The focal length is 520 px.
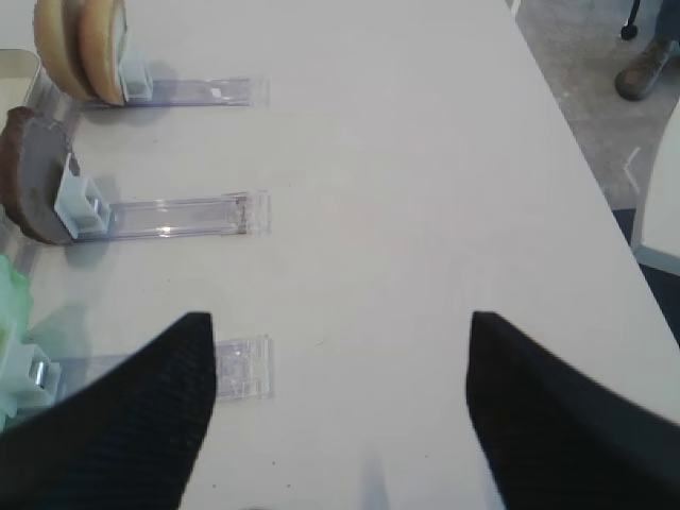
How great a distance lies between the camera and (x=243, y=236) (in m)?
0.341

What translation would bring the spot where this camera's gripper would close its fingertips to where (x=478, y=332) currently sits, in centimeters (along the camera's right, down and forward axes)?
(3.0, -0.5, -0.9)

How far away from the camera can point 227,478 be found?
25.2 cm

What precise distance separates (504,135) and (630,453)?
0.385 m

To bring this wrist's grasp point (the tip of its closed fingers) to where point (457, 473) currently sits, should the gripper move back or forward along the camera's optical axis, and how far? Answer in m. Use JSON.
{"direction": "forward", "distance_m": 0.139}

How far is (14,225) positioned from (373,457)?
0.855 feet

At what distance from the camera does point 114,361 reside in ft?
0.930

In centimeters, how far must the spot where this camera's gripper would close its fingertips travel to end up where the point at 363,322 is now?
18.8

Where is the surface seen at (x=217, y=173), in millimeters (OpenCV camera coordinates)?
(-90, -47, 373)

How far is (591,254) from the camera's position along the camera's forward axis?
35.2 cm

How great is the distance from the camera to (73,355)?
284 millimetres

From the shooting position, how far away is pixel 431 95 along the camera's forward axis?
1.465ft

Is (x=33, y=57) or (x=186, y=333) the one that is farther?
(x=33, y=57)

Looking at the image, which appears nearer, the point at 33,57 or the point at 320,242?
the point at 320,242

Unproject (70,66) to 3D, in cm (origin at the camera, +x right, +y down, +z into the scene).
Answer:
(-18.2, -11.5, 35.0)

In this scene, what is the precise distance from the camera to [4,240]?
0.324 meters

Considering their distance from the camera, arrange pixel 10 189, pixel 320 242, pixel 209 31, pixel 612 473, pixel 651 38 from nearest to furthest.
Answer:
pixel 612 473, pixel 10 189, pixel 320 242, pixel 209 31, pixel 651 38

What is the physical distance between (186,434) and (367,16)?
49.1cm

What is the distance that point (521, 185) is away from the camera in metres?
0.388

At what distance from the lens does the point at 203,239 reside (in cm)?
33.7

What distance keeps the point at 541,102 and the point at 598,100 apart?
52.84 inches

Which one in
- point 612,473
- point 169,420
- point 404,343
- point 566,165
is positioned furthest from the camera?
point 566,165

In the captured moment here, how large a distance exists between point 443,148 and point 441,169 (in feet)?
0.078

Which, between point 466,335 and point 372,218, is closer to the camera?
point 466,335

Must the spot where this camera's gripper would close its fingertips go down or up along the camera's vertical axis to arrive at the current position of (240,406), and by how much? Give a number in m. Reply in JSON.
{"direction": "down", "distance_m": 0.063}

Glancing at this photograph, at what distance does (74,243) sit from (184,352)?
0.880 feet

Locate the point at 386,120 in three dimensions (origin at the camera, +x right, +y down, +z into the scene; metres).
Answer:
(0.035, -0.096, 0.422)
